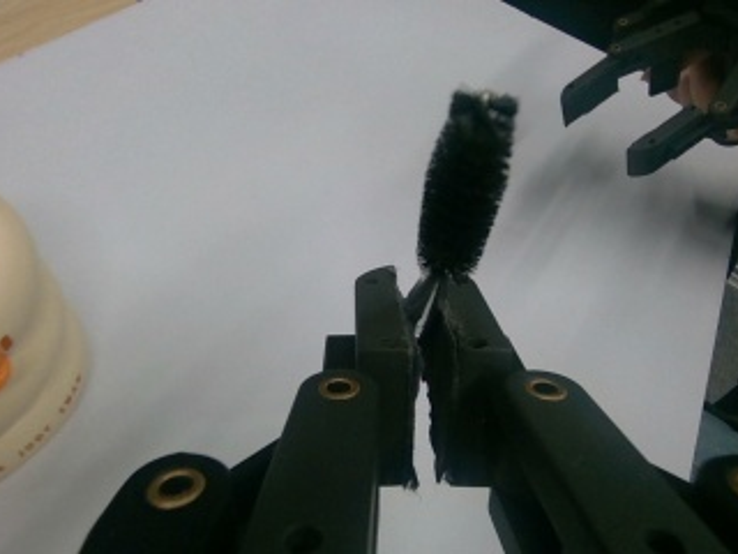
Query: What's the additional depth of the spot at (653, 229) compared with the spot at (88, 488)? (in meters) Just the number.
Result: 0.169
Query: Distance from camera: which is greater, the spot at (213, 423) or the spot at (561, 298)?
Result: spot at (561, 298)
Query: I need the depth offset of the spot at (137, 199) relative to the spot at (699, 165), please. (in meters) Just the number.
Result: -0.142
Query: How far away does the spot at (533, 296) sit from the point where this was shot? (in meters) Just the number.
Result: 0.323
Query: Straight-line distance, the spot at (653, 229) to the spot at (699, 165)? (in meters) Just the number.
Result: 0.114
